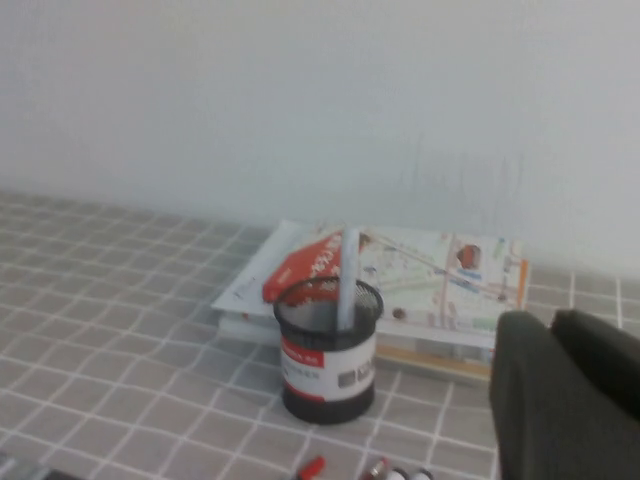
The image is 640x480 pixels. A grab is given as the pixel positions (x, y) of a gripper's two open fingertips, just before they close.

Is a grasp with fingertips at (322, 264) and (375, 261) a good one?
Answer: Yes

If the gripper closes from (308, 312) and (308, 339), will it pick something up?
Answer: No

